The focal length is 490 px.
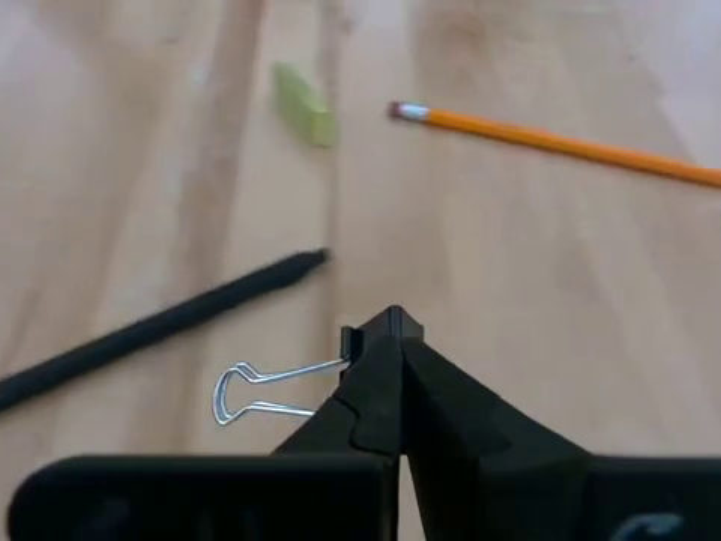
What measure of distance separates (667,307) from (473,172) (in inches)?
4.05

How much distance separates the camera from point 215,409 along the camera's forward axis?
166mm

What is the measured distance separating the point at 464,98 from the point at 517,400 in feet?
0.564

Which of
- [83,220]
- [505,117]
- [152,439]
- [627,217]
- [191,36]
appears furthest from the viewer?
[191,36]

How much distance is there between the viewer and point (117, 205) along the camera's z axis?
0.698ft

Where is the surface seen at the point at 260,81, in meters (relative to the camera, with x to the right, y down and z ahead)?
(-0.055, -0.104, 0.267)

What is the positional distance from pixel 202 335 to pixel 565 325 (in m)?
0.142

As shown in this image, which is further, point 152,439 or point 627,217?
point 627,217

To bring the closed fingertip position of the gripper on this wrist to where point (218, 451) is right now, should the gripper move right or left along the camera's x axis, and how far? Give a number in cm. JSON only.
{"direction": "left", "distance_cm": 5.5}

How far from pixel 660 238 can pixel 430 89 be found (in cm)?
14.0

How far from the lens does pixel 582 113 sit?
0.272 metres

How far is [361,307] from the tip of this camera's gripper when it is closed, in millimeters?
85

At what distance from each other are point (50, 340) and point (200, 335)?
0.055 metres

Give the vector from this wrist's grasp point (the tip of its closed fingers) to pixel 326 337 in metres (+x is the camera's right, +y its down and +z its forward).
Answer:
(-0.021, 0.006, 0.075)

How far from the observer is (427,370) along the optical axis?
0.279ft

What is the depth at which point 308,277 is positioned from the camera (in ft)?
0.653

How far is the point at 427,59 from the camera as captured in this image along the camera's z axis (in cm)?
29.0

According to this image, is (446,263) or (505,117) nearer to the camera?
(446,263)

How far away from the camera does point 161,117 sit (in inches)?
9.69

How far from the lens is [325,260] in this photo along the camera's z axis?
20.0 centimetres

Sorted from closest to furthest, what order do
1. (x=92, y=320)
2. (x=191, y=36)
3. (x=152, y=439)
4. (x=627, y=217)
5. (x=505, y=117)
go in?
(x=152, y=439) < (x=92, y=320) < (x=627, y=217) < (x=505, y=117) < (x=191, y=36)

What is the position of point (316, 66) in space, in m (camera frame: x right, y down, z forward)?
(-0.026, -0.117, 0.279)

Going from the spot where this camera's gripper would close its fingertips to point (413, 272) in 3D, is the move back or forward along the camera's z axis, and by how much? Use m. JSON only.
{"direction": "forward", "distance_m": 0.095}

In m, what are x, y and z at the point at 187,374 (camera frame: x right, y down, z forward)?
(-0.062, 0.037, 0.172)

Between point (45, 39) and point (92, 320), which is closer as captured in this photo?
point (92, 320)

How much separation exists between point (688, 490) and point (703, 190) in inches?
10.34

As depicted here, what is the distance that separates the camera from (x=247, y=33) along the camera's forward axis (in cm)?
29.2
